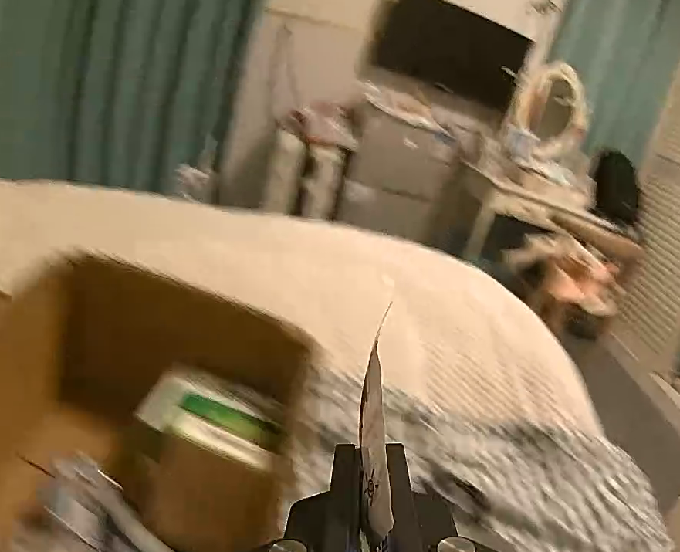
The camera's distance to the surface at (576, 286) comes out to 5.5 feet.
The segment joining the surface at (15, 475) and the surface at (464, 173) has a length of 7.5 feet.
Between the surface at (464, 173) and the surface at (178, 177), the nearer to the camera turns out to be the surface at (178, 177).
